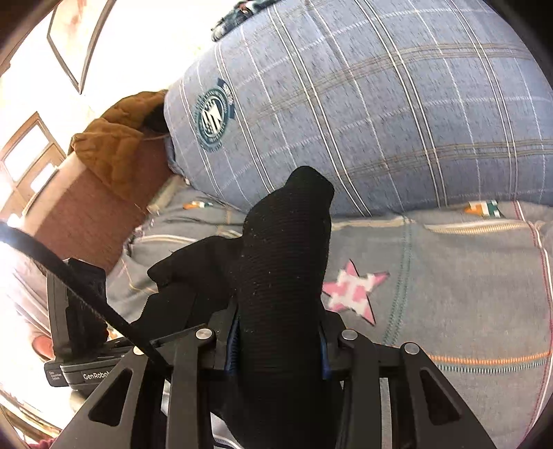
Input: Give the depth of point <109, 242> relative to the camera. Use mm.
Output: 498mm
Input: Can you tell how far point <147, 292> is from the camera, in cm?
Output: 38.5cm
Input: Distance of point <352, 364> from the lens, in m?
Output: 0.066m
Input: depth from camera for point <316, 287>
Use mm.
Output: 96mm
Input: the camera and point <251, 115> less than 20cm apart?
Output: no
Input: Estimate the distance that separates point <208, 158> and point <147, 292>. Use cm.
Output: 34.2cm
